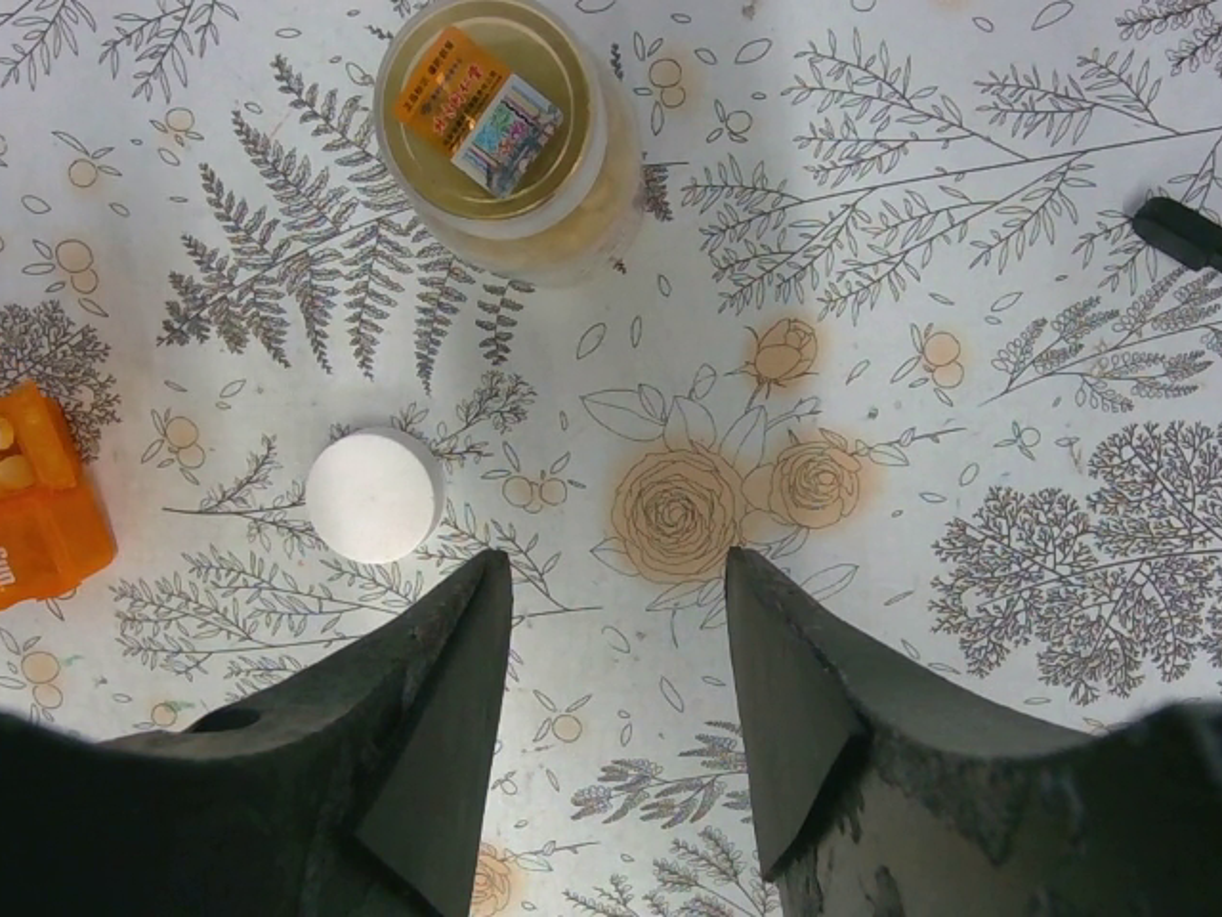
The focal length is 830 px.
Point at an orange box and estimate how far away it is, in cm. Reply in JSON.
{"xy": [14, 549], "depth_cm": 23.5}
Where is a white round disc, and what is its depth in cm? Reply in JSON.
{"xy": [373, 491], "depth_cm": 24.0}
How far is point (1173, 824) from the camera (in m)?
0.034
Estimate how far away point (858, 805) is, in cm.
6.7
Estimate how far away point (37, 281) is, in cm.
24.6
